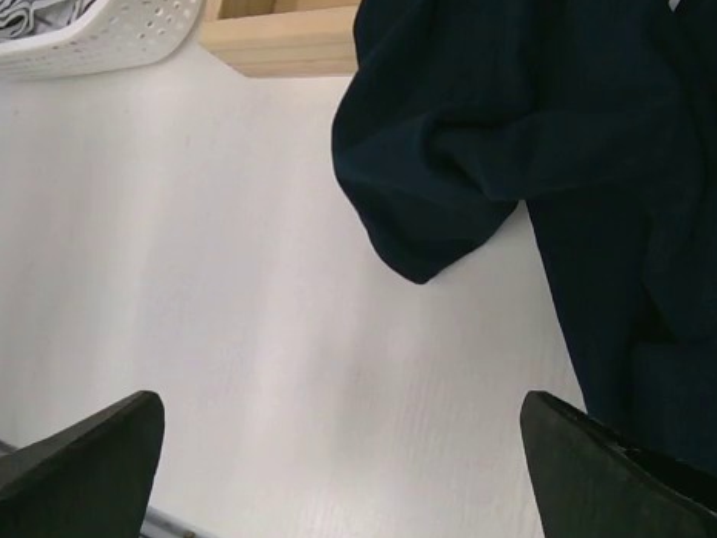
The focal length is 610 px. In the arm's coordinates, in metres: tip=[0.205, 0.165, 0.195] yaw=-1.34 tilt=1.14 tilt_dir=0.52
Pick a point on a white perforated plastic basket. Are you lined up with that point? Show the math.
White perforated plastic basket: pixel (137, 22)
Spot straight below the gripper: (532, 415)
Error right in the image ≈ -0.251 m
Error up in the image ≈ 0.278 m
Image right, in the arm's axes = (cos(yaw), sin(yaw)) = (cos(-1.34), sin(-1.34)) = (0.229, -0.973)
Image up, in the arm's axes = (-sin(yaw), cos(yaw)) = (0.973, 0.229)
Move = error right · image right + error up · image up = -0.251 · (0.229, -0.973) + 0.278 · (0.973, 0.229) = (0.213, 0.308) m
New position = tip + move = (0.205, 0.165) + (0.213, 0.308) = (0.418, 0.473) m
Length of the move = √(0.213² + 0.308²) = 0.374 m
Lined up (within 0.02 m)? 0.374 ≥ 0.02, so no
